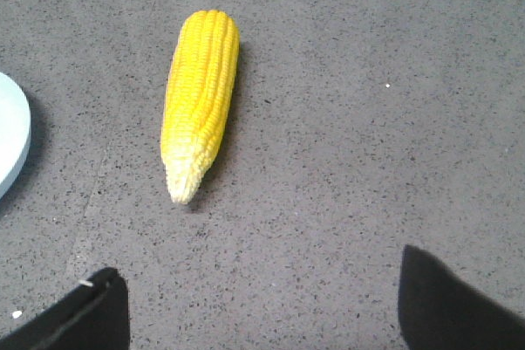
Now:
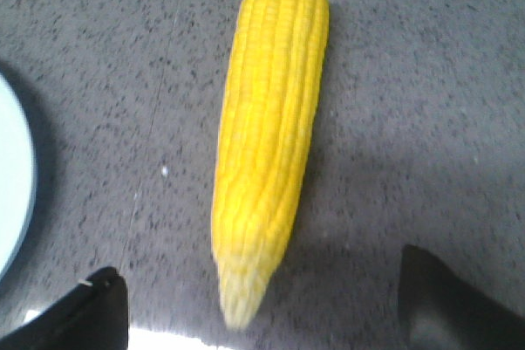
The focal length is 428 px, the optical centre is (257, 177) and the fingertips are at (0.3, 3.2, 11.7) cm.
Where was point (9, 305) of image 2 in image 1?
out of view
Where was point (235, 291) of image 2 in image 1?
[177, 173]
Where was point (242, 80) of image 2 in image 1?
[181, 56]
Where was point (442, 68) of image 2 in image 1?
[320, 69]
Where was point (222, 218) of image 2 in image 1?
[168, 128]
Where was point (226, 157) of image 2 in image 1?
[169, 98]
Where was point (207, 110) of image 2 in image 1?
[159, 99]
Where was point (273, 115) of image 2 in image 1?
[201, 70]
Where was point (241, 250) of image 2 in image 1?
[181, 144]
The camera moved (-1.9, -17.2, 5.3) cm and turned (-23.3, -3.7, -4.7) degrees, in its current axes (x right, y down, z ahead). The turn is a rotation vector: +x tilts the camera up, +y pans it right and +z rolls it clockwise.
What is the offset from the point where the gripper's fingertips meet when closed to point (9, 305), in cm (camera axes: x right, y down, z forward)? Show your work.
Same point in image 1: out of view, so can't triangulate
Depth by eye ≈ 23.9 cm
Right of the camera ≈ -13.7 cm
Down from the camera ≈ 7.0 cm
From the fingertips = (right, down, depth) − fingertips = (-13.7, 7.0, 23.9) − (0.3, 3.2, 11.7) = (-14.0, 3.8, 12.2) cm
Between the fingers? no
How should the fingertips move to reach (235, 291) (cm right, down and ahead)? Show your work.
Same point in image 1: (177, 173)
Lens distortion: small
With the camera's turn undone = (177, 173) rotated by (23.3, 3.7, 4.7) degrees = (208, -17)
Shift in y = -17 − 291 = -308 px
Pixels from centre = -17 − 177 = -194 px
Depth = (focal length × move down − pixels from centre × move ahead) ÷ shift = (428 × (-17.2) − (-194) × 5.3) ÷ (-308) = (-7361.6 − (-1028.2)) ÷ (-308) = -6333.4 ÷ (-308) = 20.6 cm
Right of the camera = (x − centre x) × depth ÷ focal length = (235 − 257) × 20.6 ÷ 428 = -1.1 cm
Down from the camera = (y − centre y) × depth ÷ focal length = (291 − 177) × 20.6 ÷ 428 = 5.5 cm
From the fingertips = (right, down, depth) − fingertips = (-1.1, 5.5, 20.6) − (0.3, 3.2, 11.7) = (-1.4, 2.3, 8.9) cm
Between the fingers? no
